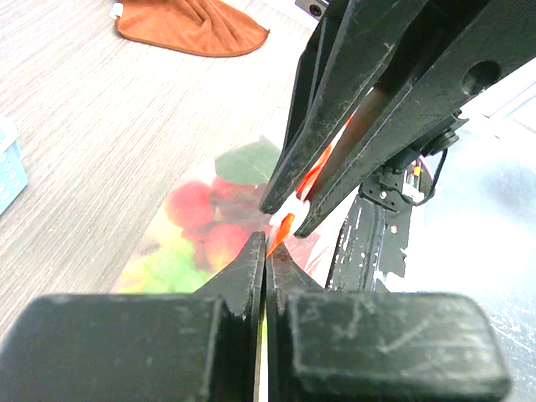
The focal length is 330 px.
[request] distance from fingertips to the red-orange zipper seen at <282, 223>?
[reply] 33 millimeters
